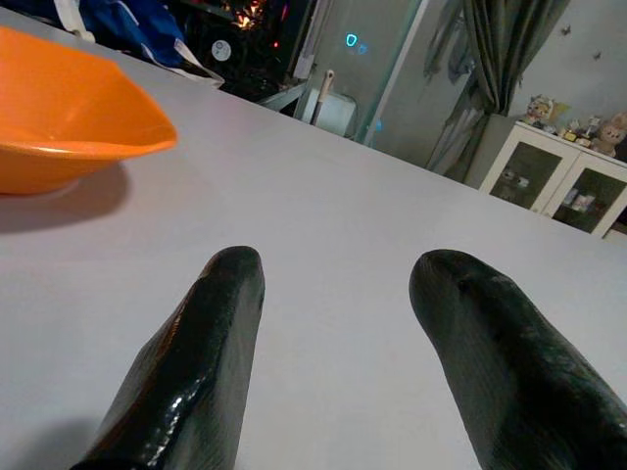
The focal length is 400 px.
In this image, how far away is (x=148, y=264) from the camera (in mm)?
186

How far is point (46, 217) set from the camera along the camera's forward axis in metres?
0.190

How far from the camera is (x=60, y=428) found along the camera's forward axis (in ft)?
0.359

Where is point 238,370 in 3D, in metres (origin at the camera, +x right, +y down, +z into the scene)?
(-0.014, 0.026, 0.074)

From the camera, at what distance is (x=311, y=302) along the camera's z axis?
204 mm

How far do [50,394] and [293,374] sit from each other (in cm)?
8.0

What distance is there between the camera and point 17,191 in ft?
0.641

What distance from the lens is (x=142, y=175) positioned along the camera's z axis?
10.39 inches

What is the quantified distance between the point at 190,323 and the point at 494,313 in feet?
0.172

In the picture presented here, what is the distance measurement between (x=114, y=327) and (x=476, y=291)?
0.424 ft

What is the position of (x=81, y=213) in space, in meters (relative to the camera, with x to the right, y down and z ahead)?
(-0.119, -0.009, 0.204)

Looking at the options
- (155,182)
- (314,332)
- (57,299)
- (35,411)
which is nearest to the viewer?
(35,411)

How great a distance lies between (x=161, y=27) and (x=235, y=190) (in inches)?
28.63

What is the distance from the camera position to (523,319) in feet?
0.218

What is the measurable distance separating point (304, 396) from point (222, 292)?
0.091 metres

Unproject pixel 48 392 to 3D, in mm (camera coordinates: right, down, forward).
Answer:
(-78, 48, 117)

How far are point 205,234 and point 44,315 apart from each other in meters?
0.097

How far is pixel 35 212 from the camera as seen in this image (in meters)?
0.191

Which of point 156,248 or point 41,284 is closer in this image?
point 41,284

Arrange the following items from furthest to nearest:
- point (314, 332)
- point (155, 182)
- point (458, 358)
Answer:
1. point (155, 182)
2. point (314, 332)
3. point (458, 358)

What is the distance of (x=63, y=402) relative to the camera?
0.116 m

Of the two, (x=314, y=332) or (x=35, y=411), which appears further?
(x=314, y=332)

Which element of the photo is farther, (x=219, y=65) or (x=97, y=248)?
(x=219, y=65)
